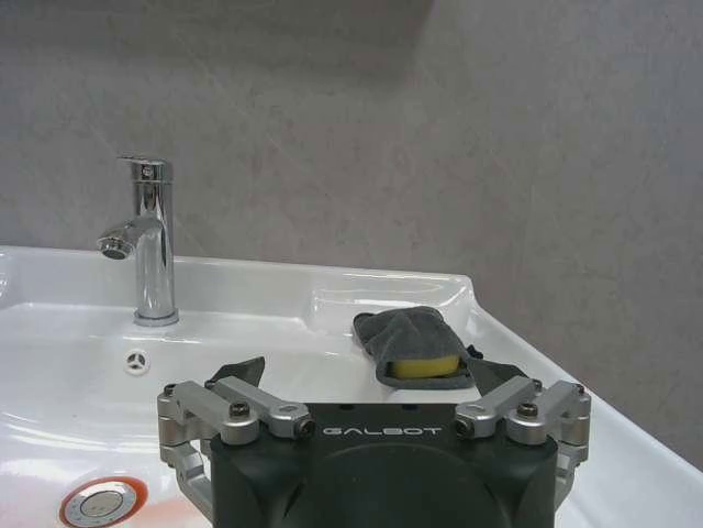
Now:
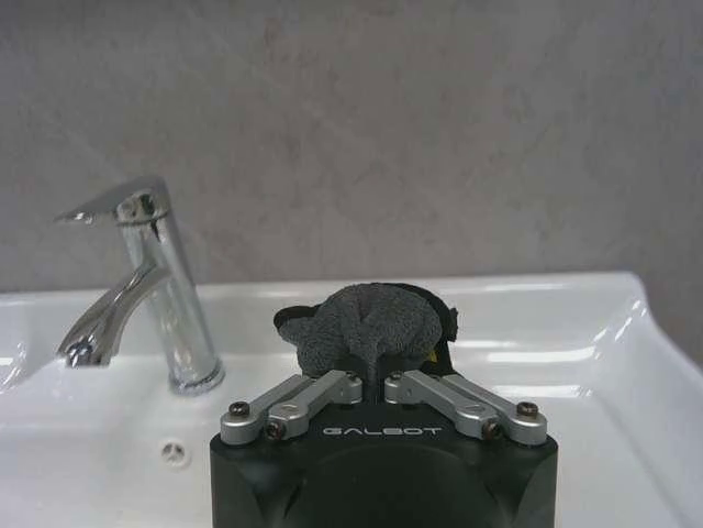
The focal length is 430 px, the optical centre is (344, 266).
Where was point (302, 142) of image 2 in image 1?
[263, 161]
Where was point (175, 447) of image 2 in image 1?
[138, 356]
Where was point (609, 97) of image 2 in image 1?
[452, 164]
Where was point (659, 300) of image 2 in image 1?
[484, 299]
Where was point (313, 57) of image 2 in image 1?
[279, 110]
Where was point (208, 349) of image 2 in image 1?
[170, 296]
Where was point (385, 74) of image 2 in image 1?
[323, 128]
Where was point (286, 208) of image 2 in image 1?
[244, 205]
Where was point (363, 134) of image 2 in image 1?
[304, 162]
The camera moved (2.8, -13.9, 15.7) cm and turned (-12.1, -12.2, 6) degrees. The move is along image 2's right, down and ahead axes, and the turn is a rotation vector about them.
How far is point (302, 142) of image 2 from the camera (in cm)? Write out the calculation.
In image 1: (263, 161)
Lens distortion: small
Corrected for the turn = (263, 161) rotated by (12.1, 12.2, -6) degrees = (337, 66)
Disparity in y = 66 - 142 = -76 px
Pixels from centre = 66 - 266 = -200 px
Depth = (focal length · move down - pixels from centre · move ahead) / disparity = (430 · (-13.9) - (-200) · 15.7) / (-76) = (-5977 - (-3140)) / (-76) = -2837 / (-76) = 37.3 cm
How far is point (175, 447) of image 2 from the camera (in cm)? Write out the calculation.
In image 1: (138, 356)
Lens distortion: small
Corrected for the turn = (138, 356) rotated by (12.1, 12.2, -6) degrees = (250, 275)
Disparity in y = 275 - 447 = -172 px
Pixels from centre = 275 - 266 = 9 px
Depth = (focal length · move down - pixels from centre · move ahead) / disparity = (430 · (-13.9) - 9 · 15.7) / (-172) = (-5977 - 141.3) / (-172) = -6118.3 / (-172) = 35.6 cm
